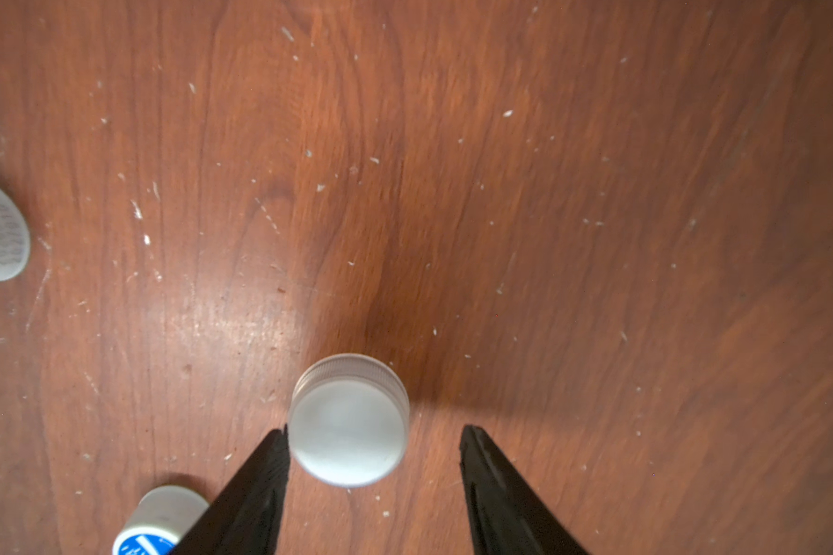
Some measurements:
(1) If I exchange the positions of the blue cap @ (159, 519) and the wider white cap @ (349, 421), which way does the blue cap @ (159, 519) travel in this photo, right or left?
Solution: Right.
(2) Someone behind the camera is looking at the wider white cap @ (349, 421). Which way should they turn their head to see the blue cap @ (159, 519), right or left?
Solution: Left.
